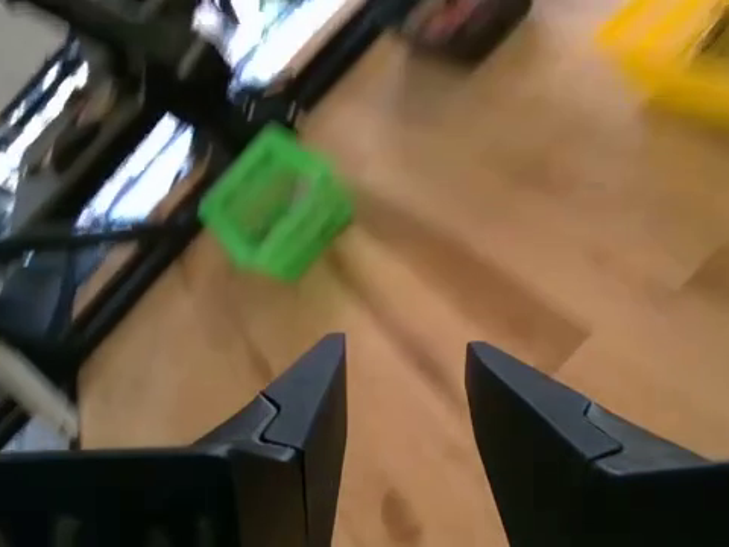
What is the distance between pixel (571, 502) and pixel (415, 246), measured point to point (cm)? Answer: 32.5
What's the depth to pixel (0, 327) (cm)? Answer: 55.4
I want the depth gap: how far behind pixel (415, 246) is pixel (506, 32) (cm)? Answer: 6.5
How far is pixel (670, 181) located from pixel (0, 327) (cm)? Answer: 65.7
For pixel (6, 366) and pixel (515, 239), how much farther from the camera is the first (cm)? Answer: 21.4
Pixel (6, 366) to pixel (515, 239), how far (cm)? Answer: 55.7
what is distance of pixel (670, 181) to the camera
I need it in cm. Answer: 28.8
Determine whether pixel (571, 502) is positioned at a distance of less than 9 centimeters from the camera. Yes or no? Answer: Yes
